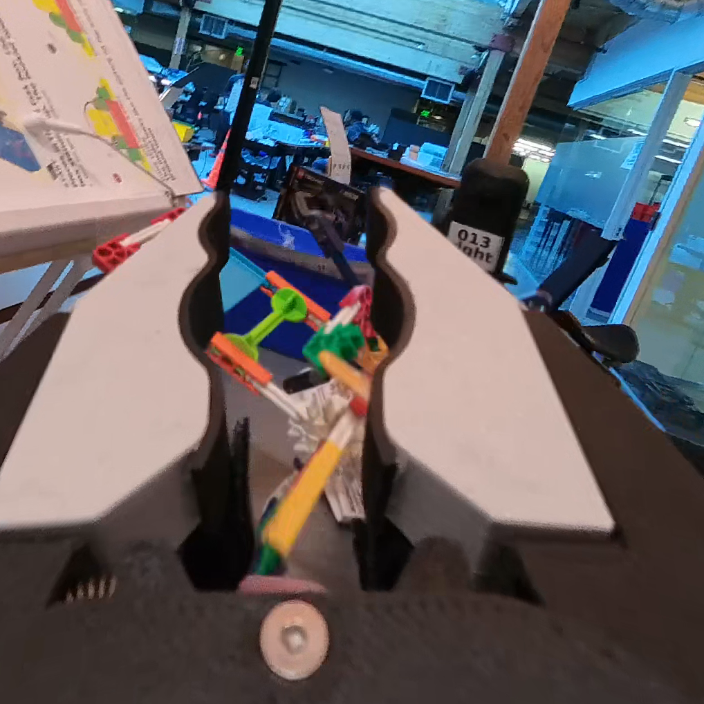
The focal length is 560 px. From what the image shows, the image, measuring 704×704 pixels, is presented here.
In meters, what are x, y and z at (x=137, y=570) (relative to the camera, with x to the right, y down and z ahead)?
(-0.022, 0.021, 0.060)

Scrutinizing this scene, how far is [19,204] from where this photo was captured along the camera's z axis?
0.230m

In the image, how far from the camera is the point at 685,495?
73 millimetres

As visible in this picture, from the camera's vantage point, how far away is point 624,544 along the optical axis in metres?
0.068

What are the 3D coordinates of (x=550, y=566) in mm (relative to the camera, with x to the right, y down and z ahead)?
(20, 21, 66)

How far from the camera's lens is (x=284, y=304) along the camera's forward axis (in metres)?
0.210

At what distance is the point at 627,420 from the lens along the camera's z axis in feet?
0.265

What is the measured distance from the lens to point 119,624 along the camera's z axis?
2.11 inches

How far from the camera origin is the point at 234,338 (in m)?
0.193

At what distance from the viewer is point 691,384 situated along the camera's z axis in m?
4.268

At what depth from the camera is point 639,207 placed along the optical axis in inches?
199.37
